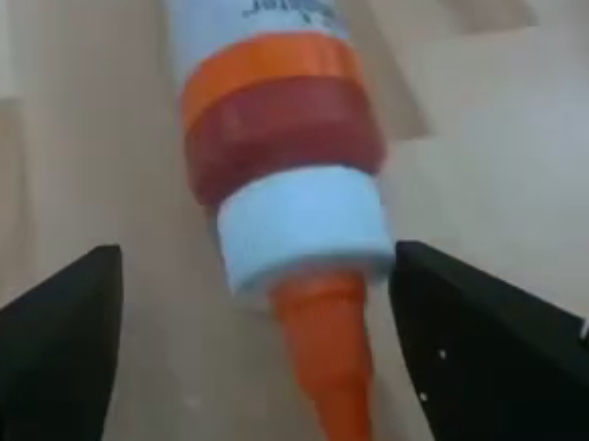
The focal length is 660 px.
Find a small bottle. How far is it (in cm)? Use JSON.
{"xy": [285, 147], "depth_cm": 9.9}
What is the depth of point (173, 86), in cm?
14.6
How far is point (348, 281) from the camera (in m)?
0.094
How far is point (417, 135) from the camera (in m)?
0.146
